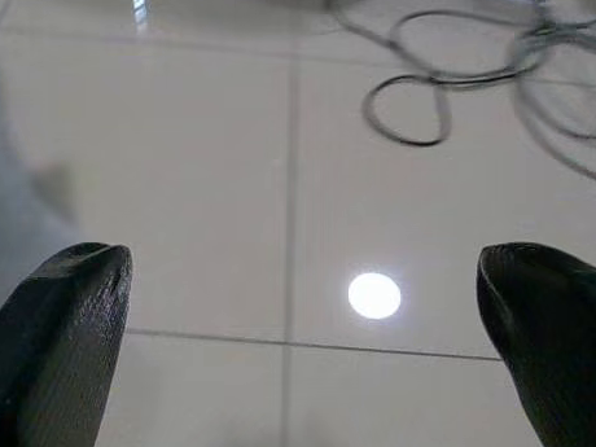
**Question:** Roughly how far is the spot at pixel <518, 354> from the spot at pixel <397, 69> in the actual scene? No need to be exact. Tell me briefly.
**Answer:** Around 35 in, point to point.

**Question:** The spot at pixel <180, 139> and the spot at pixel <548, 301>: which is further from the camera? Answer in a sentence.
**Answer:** The spot at pixel <180, 139> lies farther out.

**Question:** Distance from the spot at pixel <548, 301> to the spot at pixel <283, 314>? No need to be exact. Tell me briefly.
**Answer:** roughly 23 in

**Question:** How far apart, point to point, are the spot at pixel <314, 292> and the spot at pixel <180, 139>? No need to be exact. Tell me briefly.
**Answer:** Roughly 12 in in a straight line.

